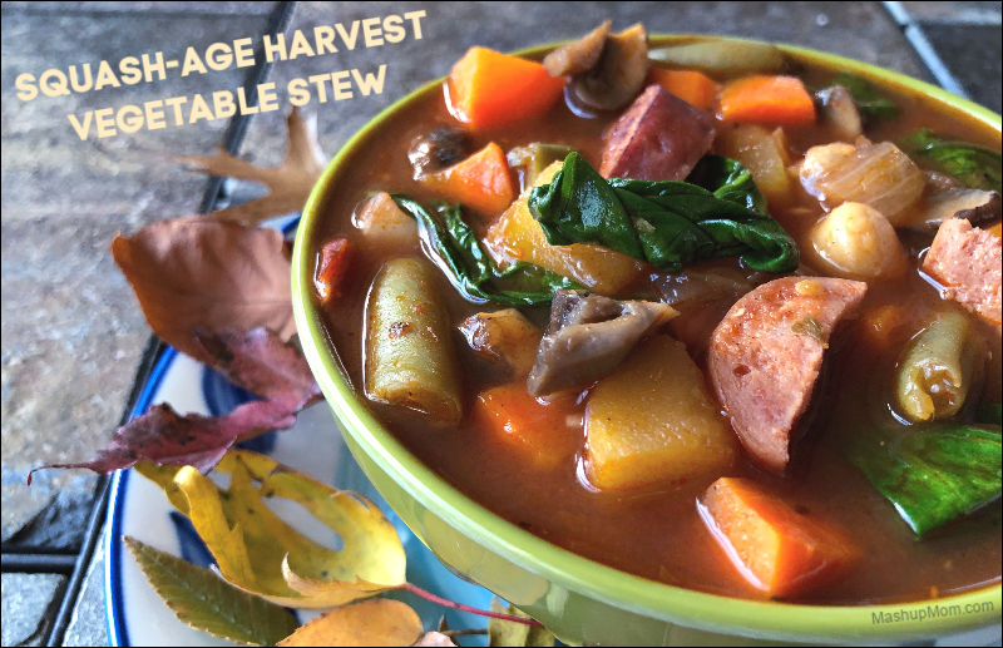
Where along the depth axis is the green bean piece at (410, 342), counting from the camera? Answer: 7.7 inches
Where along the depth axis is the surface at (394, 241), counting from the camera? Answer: 8.5 inches
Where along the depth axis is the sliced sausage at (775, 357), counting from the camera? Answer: 7.3 inches
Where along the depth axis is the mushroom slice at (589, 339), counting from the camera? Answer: 7.1 inches
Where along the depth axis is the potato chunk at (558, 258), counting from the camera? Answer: 8.0 inches
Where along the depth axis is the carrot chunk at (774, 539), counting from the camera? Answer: 6.8 inches
